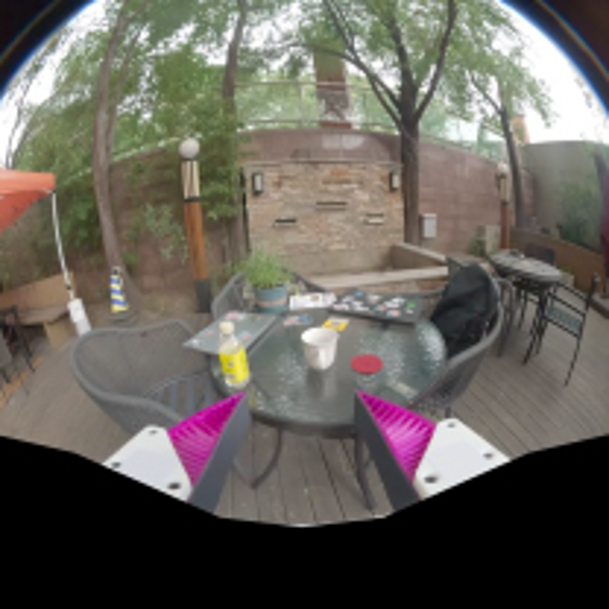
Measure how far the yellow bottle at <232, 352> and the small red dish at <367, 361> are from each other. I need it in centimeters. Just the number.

36.6

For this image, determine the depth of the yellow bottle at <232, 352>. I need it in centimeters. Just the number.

57.6

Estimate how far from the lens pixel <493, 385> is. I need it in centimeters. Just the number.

137.6

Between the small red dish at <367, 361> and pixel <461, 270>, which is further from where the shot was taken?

pixel <461, 270>

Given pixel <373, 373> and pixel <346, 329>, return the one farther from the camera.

pixel <346, 329>

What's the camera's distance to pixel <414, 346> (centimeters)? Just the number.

74.0

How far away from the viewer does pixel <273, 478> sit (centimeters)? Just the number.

95.6

